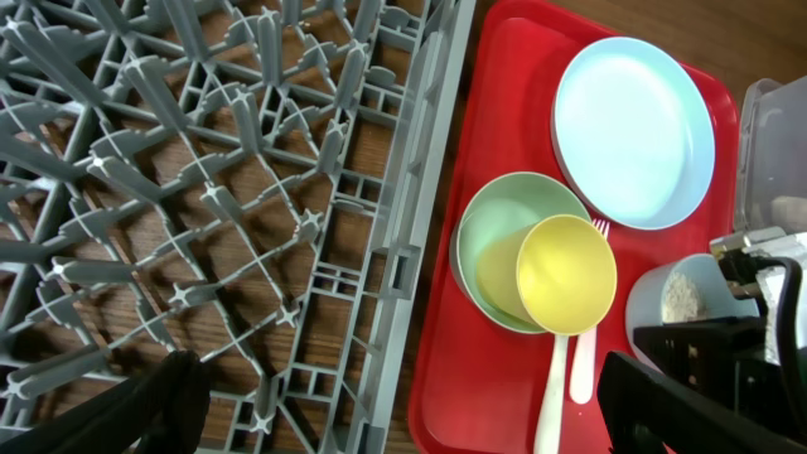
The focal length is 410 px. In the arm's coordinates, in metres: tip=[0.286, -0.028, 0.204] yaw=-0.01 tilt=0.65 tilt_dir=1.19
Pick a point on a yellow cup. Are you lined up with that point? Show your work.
Yellow cup: pixel (547, 266)
Where the gripper would land if lowered vertically: (325, 313)
Error right in the picture ≈ 0.168 m
Error up in the picture ≈ 0.036 m
Picture right, in the arm's axes = (cos(yaw), sin(yaw)) = (cos(-0.01), sin(-0.01)) = (1.000, -0.010)
Picture up, in the arm's axes = (-sin(yaw), cos(yaw)) = (0.010, 1.000)
Move = error right * picture right + error up * picture up = 0.168 * (1.000, -0.010) + 0.036 * (0.010, 1.000) = (0.168, 0.034) m
Target = tip + move = (0.286, -0.028) + (0.168, 0.034) = (0.454, 0.006) m
Length of the move = sqrt(0.168^2 + 0.034^2) = 0.171 m
Lined up (within 0.02 m)? 0.171 >= 0.02, so no
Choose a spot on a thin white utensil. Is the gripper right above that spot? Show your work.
Thin white utensil: pixel (581, 382)
Where the gripper would land if lowered vertically: (325, 313)
Error right in the picture ≈ 0.216 m
Error up in the picture ≈ -0.061 m
Picture right, in the arm's axes = (cos(yaw), sin(yaw)) = (cos(-0.01), sin(-0.01)) = (1.000, -0.010)
Picture up, in the arm's axes = (-sin(yaw), cos(yaw)) = (0.010, 1.000)
Move = error right * picture right + error up * picture up = 0.216 * (1.000, -0.010) + (-0.061) * (0.010, 1.000) = (0.215, -0.063) m
Target = tip + move = (0.286, -0.028) + (0.215, -0.063) = (0.501, -0.091) m
Length of the move = sqrt(0.215^2 + (-0.063)^2) = 0.224 m
Lined up (within 0.02 m)? 0.224 >= 0.02, so no
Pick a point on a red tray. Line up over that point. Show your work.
Red tray: pixel (483, 365)
Where the gripper would land if lowered vertically: (325, 313)
Error right in the picture ≈ 0.128 m
Error up in the picture ≈ -0.044 m
Picture right, in the arm's axes = (cos(yaw), sin(yaw)) = (cos(-0.01), sin(-0.01)) = (1.000, -0.010)
Picture up, in the arm's axes = (-sin(yaw), cos(yaw)) = (0.010, 1.000)
Move = error right * picture right + error up * picture up = 0.128 * (1.000, -0.010) + (-0.044) * (0.010, 1.000) = (0.128, -0.045) m
Target = tip + move = (0.286, -0.028) + (0.128, -0.045) = (0.414, -0.073) m
Length of the move = sqrt(0.128^2 + (-0.045)^2) = 0.136 m
Lined up before moving (within 0.02 m)? 0.136 >= 0.02, so no
